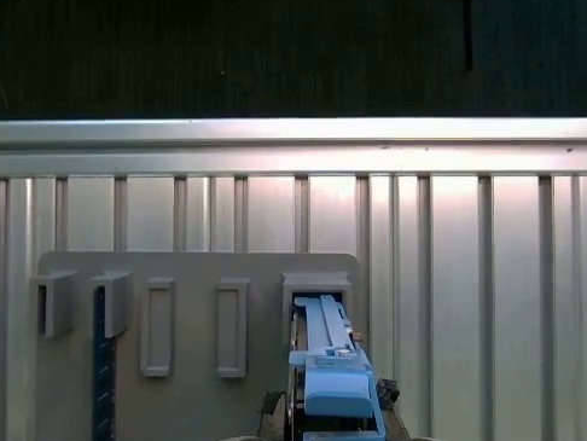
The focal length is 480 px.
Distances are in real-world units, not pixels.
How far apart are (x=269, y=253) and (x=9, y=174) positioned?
0.180m

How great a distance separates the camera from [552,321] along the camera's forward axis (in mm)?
307

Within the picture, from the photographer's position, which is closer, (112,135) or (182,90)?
(112,135)

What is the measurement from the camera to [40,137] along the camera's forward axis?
0.314m

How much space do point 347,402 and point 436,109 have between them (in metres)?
1.072

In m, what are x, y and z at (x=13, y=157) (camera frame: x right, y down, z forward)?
(-0.185, -0.042, 0.314)

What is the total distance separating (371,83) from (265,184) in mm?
872

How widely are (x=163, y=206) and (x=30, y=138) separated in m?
0.099

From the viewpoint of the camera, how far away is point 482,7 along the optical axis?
1.104 m

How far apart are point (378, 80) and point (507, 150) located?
0.848 metres

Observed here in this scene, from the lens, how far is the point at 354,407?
0.416 ft

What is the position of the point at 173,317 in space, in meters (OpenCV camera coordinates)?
(-0.075, 0.060, 0.299)

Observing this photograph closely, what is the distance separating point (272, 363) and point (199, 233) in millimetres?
94

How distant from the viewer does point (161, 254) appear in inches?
11.97

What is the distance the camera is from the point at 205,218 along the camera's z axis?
1.022 feet

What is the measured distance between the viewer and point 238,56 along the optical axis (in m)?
1.116

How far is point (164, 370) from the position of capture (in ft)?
0.961

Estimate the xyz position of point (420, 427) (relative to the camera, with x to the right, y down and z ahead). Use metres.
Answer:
(0.082, 0.133, 0.308)

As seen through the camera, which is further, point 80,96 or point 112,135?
point 80,96

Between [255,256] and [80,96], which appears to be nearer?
[255,256]

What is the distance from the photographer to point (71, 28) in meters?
1.128
